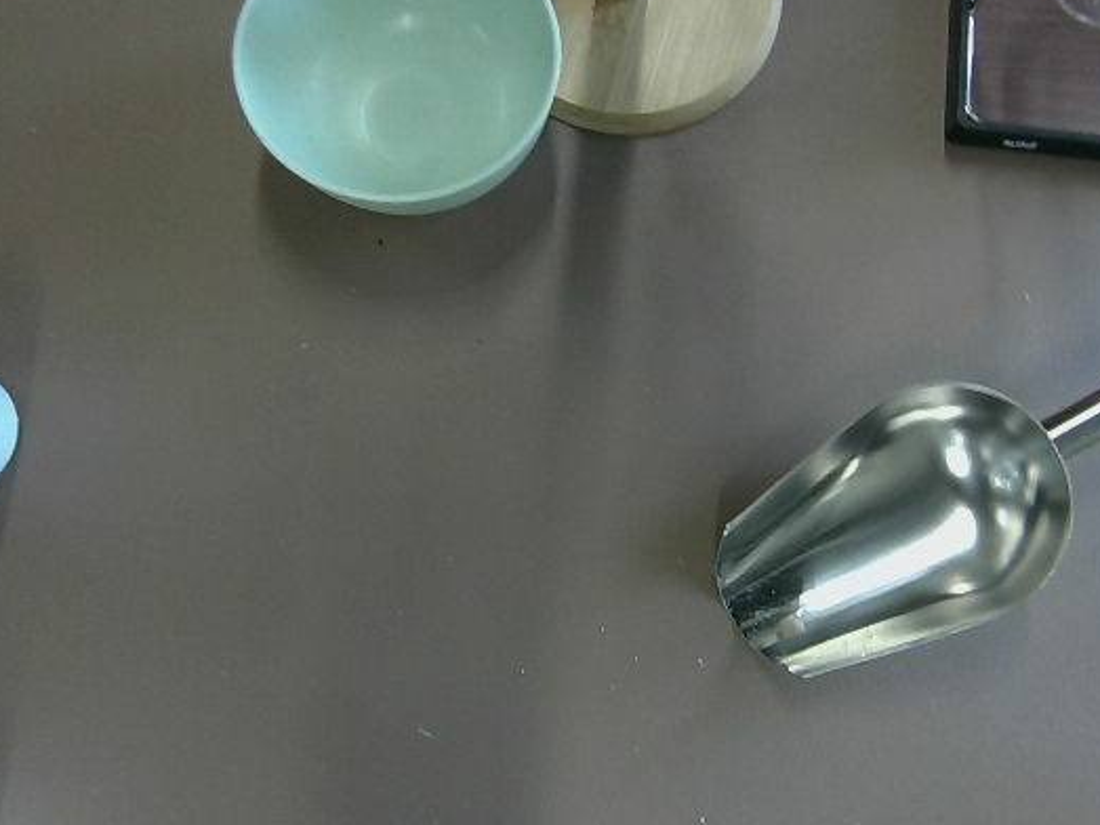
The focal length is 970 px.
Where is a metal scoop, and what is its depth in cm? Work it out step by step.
Position in the image: (922, 520)
Edges: (928, 386), (1054, 565)
Apparent size = sqrt((1054 - 928)^2 + (565 - 386)^2) = 219 px
True size ≈ 8.7 cm
Depth = focal length * true size / apparent size = 970 * 8.7 / 219 = 38.5 cm
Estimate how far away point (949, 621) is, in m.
0.398
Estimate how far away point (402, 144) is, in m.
0.451
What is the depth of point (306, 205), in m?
0.448
